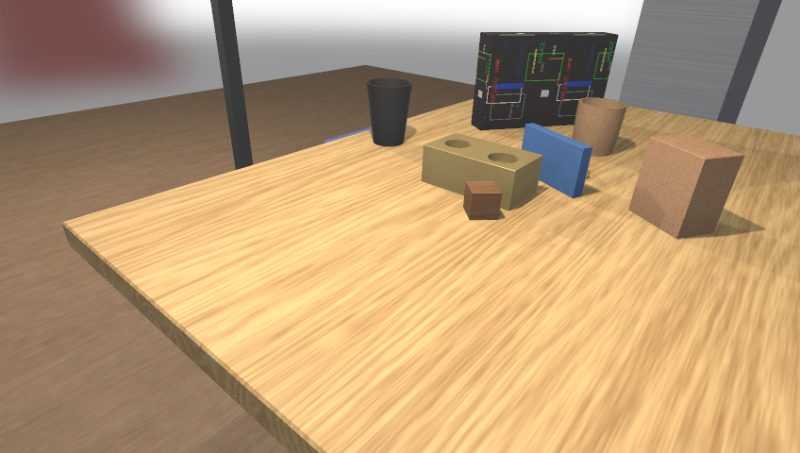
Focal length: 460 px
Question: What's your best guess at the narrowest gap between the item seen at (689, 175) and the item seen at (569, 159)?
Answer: 0.055m.

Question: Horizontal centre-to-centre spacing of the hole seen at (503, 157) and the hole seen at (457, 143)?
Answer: 0.067m.

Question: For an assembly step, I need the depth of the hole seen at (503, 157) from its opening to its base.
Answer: 0.010m.

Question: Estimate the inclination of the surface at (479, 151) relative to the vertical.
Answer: 90°.

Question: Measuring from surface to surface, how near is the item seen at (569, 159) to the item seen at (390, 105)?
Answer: 0.177m.

